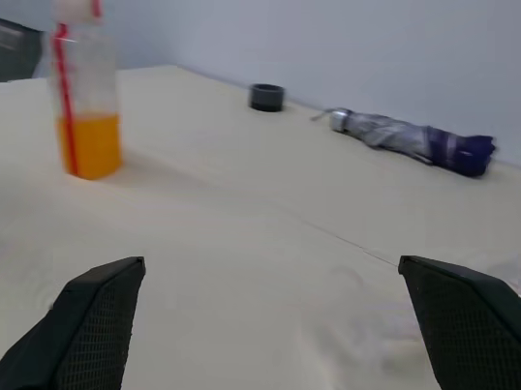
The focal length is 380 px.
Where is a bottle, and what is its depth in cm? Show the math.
Pixel: (85, 65)
Edge pixels: (55, 91), (115, 87)
Apparent size = √((115 − 55)² + (91 − 87)²) = 60 px
Physical size ≈ 5.8 cm
Distance from the camera = focal length × physical size / apparent size = 380 × 5.8 / 60 = 36.7 cm
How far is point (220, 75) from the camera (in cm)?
85.3
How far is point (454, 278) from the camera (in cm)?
7.9
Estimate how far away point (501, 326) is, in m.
0.065
